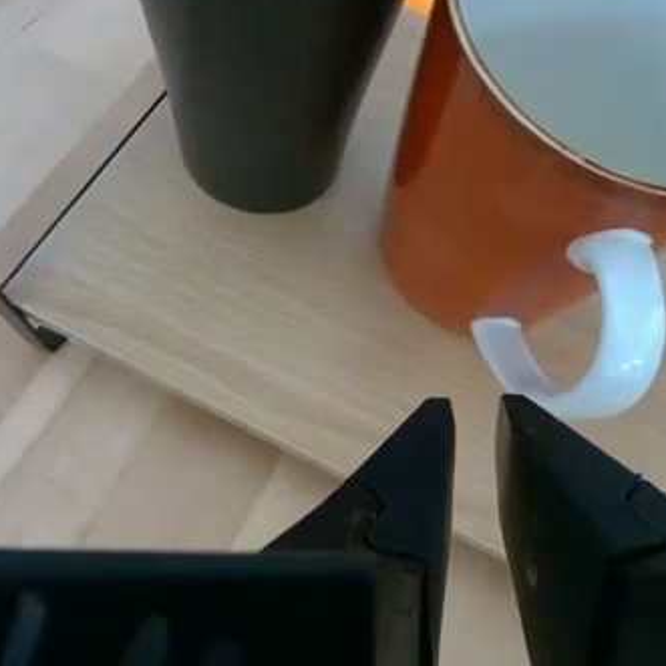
From the camera's view, which way would the black tumbler near [272, 13] have to be slid to move it away from the gripper, right or left?
left

To shift a digital zoom from framing the white handle near [624, 304] to framing the black tumbler near [272, 13], which horizontal direction must the view pan in the image, left or right?
left

